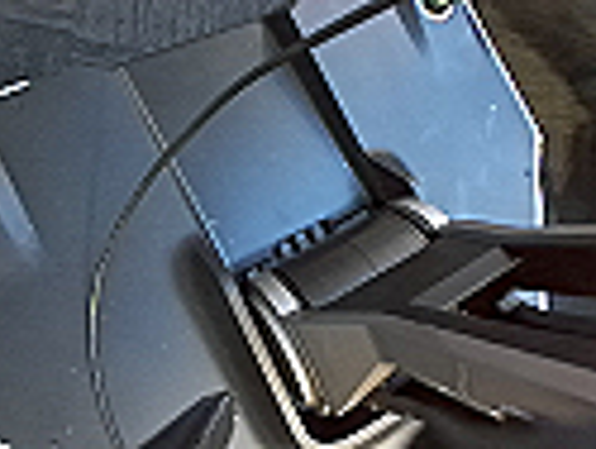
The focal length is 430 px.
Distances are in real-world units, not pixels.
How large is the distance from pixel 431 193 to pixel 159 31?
491 millimetres

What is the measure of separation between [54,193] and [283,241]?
0.215 metres

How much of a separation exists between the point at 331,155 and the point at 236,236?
142mm

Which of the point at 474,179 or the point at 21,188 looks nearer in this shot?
the point at 21,188

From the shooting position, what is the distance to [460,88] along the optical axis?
0.522 meters

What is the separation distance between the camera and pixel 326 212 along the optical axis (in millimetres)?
463

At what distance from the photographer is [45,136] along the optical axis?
1.227ft

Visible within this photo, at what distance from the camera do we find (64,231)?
0.363m

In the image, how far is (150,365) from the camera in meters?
0.361

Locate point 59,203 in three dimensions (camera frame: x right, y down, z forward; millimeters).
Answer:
(-207, -19, 366)

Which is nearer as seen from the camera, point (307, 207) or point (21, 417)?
point (21, 417)

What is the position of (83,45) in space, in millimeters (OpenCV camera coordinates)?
(-316, -263, 626)

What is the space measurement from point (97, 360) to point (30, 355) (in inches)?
2.06

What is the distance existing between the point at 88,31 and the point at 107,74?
1.003 ft

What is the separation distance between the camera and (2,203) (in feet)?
1.168

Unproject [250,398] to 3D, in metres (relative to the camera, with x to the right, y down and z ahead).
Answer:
(-0.042, 0.152, 0.369)

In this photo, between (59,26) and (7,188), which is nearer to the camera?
(7,188)

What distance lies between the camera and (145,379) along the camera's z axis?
358mm

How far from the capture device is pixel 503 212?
1.674 ft

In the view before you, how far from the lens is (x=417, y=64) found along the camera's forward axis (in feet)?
1.667

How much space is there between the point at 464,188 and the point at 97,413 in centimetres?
43.7
